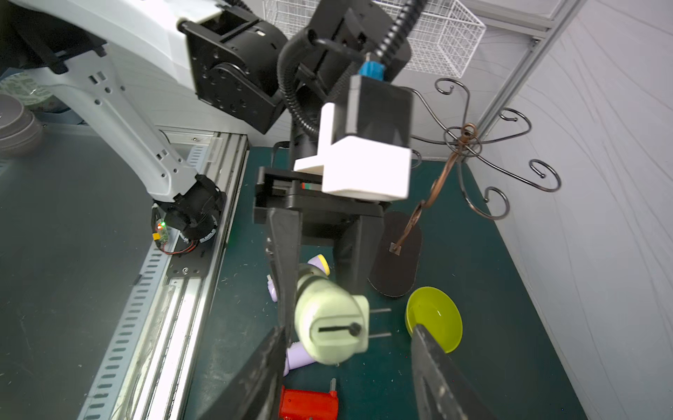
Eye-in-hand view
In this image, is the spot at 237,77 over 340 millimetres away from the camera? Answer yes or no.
no
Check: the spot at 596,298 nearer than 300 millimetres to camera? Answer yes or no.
no
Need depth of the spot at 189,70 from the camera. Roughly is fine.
194 millimetres
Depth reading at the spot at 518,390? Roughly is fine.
470 millimetres
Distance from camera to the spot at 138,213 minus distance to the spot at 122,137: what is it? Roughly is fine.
206 millimetres
